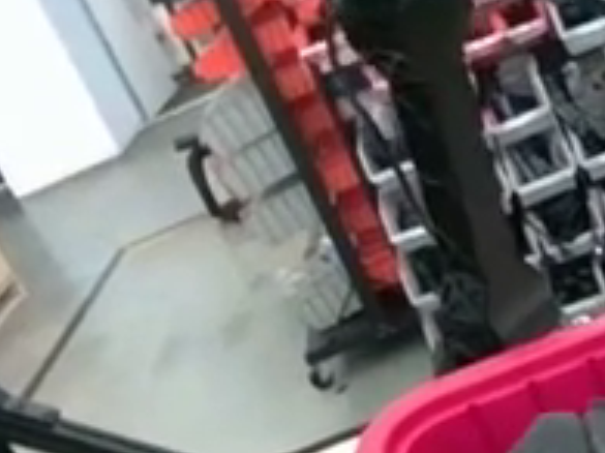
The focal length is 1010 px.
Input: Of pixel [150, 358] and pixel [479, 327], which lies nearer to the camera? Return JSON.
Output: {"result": "pixel [479, 327]"}
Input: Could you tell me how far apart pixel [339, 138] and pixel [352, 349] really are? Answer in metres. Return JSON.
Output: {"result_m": 0.70}
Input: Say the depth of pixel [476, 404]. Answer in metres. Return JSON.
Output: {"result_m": 0.49}
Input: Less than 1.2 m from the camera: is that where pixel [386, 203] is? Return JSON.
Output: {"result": false}
